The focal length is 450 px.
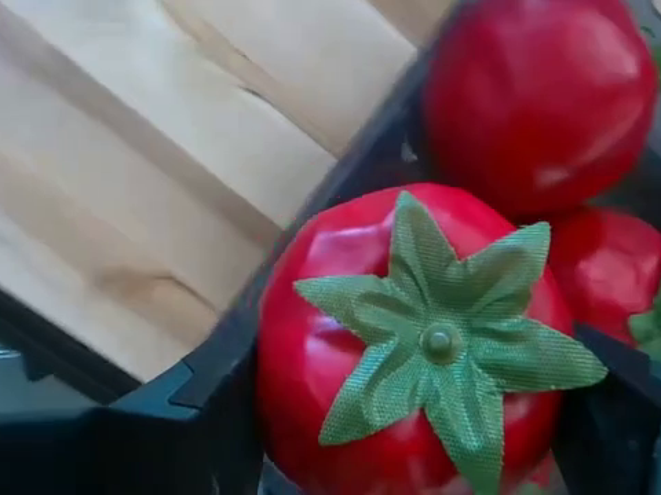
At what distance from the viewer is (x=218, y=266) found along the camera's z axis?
0.631 feet

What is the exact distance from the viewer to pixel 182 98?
17.6 centimetres

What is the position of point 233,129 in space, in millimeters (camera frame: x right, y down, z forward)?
(-37, -46, 178)

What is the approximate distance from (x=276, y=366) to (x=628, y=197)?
6.77 inches

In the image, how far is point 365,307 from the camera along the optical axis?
71 millimetres

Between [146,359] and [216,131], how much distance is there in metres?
0.105

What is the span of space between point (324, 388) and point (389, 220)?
0.031 meters

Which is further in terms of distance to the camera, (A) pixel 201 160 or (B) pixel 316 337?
(A) pixel 201 160

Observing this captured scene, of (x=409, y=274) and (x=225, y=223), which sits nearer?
(x=409, y=274)

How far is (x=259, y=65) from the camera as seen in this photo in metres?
0.171

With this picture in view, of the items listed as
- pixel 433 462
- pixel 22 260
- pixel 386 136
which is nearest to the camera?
pixel 433 462

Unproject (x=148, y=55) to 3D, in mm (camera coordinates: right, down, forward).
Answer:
(-67, -72, 172)

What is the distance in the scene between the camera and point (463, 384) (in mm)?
68

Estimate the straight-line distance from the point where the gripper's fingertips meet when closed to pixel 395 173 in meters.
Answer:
0.085

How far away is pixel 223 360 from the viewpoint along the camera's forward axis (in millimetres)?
75

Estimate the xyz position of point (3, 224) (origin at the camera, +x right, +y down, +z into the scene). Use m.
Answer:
(-0.132, -0.009, 0.192)

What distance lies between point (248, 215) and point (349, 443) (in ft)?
0.430

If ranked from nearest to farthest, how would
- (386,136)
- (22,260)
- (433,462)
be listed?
(433,462)
(386,136)
(22,260)

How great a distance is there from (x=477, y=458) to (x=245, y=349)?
0.042m

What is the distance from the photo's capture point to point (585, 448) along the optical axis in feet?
0.245

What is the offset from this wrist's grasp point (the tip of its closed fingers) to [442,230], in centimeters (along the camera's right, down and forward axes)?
(-0.1, -2.2, -3.1)

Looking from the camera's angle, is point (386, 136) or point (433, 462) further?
point (386, 136)

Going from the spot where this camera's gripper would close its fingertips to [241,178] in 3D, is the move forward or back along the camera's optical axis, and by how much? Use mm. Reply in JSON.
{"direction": "forward", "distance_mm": 75}

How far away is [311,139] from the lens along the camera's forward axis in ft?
0.581

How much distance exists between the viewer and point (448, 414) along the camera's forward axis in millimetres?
65

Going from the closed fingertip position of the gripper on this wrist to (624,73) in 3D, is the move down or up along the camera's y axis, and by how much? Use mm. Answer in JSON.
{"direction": "up", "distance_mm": 64}

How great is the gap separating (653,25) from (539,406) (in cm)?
16.7
